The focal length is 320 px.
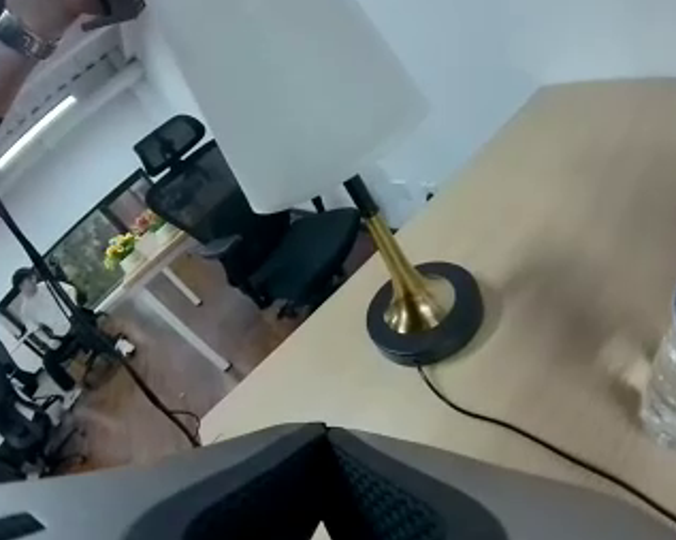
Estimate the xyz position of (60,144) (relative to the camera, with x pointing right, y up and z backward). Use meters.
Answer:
(-3.414, 1.559, -3.072)

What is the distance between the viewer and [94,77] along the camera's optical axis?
3138 mm

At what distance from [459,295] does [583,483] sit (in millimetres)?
201

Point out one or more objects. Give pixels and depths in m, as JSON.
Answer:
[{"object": "lamp shade", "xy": [276, 54], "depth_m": 0.161}]

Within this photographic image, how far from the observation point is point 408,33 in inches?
32.83

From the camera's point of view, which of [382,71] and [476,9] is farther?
[476,9]

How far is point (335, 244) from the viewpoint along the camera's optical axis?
4.073 feet

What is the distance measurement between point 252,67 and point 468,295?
10.97 inches

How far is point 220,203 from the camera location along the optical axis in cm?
140.0

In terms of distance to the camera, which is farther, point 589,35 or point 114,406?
point 114,406

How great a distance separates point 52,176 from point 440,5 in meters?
4.520

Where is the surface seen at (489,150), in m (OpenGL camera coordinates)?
(0.286, 0.225, -0.557)

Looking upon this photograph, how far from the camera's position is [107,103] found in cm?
326.7

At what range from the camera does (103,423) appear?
6.371 ft

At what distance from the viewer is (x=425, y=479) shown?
0.072 m

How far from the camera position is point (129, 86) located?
3.329m

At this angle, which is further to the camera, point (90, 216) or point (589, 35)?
point (90, 216)

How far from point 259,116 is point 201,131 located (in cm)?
144.0
